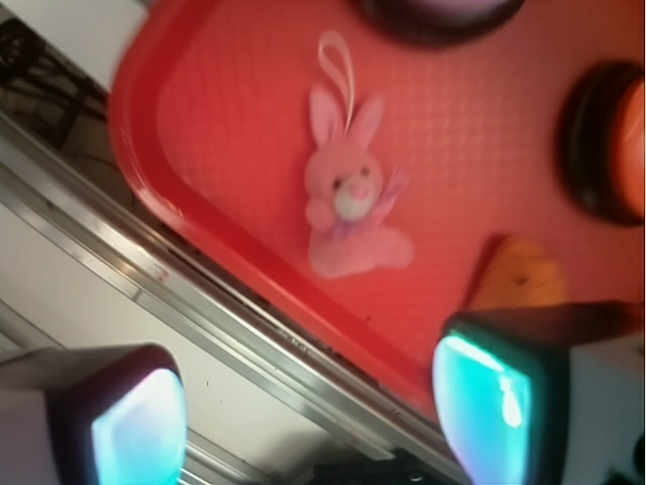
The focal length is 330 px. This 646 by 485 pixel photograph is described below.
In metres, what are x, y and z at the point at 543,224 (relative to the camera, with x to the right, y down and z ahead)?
(0.120, -0.011, 0.163)

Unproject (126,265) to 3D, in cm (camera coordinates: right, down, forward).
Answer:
(-8.8, 0.9, 15.9)

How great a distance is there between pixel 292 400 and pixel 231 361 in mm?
43

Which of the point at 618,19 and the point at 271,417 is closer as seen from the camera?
the point at 618,19

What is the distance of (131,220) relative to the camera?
162 millimetres

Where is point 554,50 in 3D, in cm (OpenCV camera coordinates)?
(11.3, -9.0, 13.8)

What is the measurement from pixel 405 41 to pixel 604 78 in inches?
3.54

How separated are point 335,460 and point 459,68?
241 mm

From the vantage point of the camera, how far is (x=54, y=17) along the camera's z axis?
0.470ft

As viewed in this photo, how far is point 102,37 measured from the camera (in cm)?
14.6

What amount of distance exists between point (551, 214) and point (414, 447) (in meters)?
0.152

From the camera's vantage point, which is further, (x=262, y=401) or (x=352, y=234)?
(x=262, y=401)

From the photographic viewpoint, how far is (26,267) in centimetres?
18.6

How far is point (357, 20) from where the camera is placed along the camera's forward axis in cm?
13.9

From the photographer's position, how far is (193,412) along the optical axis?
0.213 meters

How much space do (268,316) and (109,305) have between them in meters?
0.098

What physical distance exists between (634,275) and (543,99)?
0.115 m

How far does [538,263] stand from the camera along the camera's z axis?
147 mm

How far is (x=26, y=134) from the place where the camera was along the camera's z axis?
0.506 ft

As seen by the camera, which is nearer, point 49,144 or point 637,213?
point 637,213

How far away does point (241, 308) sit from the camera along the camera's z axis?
0.172 meters
